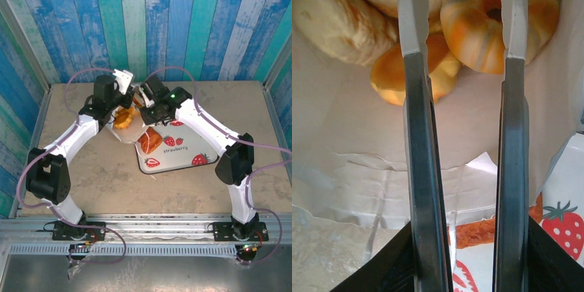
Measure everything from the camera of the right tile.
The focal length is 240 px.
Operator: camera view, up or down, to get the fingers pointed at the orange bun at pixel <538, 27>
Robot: up
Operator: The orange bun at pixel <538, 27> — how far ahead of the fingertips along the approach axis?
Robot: about 12.4 cm
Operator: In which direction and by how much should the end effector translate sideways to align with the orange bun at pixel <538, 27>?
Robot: right by 4.8 cm
